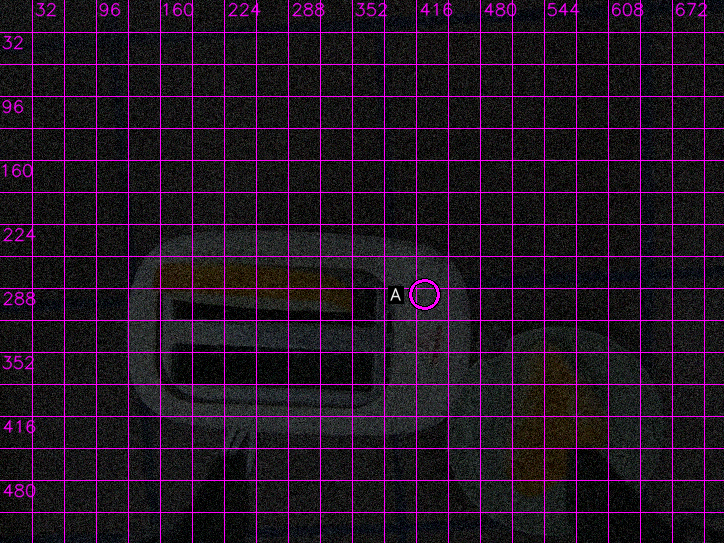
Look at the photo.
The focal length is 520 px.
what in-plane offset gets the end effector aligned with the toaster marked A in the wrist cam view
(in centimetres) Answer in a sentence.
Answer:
Slide 3 cm to the right and 3 cm up.
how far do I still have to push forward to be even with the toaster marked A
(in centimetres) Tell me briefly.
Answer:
Roughly 17 cm ahead of the tips.
